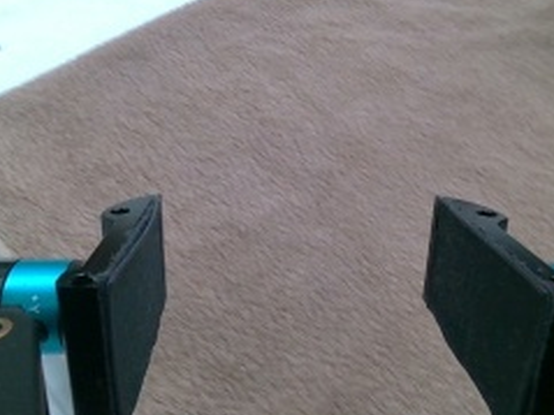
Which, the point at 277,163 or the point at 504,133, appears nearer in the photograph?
the point at 277,163

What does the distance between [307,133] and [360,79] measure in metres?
0.046

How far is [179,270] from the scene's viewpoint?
0.188m

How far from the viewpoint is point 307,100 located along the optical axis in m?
0.247

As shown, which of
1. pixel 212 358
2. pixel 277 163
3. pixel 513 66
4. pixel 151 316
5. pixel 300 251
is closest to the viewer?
pixel 151 316

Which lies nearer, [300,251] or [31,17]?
[300,251]

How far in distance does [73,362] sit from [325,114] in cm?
19.2

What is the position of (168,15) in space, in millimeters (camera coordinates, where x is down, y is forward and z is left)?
(-103, 267, 59)

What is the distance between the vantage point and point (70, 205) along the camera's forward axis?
19.9 cm

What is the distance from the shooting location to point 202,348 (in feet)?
0.560

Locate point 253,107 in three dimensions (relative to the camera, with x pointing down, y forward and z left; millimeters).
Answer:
(-48, 241, 11)

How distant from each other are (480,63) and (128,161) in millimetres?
186

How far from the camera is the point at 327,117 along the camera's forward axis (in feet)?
0.795

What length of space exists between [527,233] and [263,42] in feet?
0.510

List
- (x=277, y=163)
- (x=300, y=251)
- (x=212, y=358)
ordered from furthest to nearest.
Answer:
(x=277, y=163) → (x=300, y=251) → (x=212, y=358)

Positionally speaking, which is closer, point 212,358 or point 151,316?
point 151,316

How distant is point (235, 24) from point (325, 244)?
137mm

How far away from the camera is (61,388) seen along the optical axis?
0.159 meters

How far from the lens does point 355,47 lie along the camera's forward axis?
0.268 metres

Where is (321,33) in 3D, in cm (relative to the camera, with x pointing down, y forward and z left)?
(-9.3, 27.1, -2.3)

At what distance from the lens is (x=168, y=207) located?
20.4 cm

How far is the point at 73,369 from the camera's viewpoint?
0.231 ft

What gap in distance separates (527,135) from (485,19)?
0.080 metres
